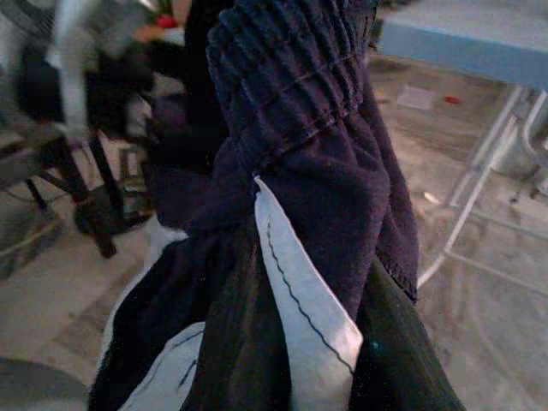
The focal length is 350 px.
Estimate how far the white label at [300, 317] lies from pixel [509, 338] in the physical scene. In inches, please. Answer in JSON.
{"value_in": 43.6}
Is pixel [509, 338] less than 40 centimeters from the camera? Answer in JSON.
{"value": false}
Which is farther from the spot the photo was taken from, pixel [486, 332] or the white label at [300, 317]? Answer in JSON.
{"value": "pixel [486, 332]"}
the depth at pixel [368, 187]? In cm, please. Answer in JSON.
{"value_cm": 7.1}
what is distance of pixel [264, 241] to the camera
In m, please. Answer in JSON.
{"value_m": 0.068}
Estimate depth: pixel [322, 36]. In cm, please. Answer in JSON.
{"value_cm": 8.1}
